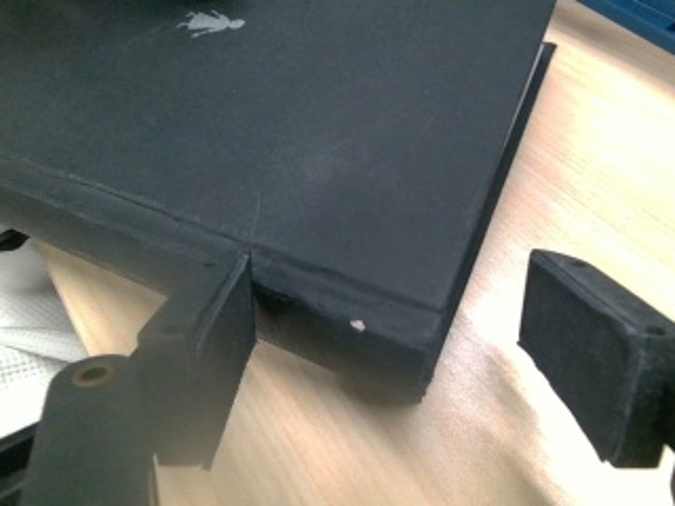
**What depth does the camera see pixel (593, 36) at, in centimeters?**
Estimated at 17.5 cm.

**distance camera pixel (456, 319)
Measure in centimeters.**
Approximately 13.0 cm.

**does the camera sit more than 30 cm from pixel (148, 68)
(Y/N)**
N.

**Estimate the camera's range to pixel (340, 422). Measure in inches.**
The camera is 4.8 in from pixel (340, 422).

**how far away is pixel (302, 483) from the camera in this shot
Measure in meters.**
It's about 0.116 m away.

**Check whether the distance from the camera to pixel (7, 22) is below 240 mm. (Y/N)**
Y.

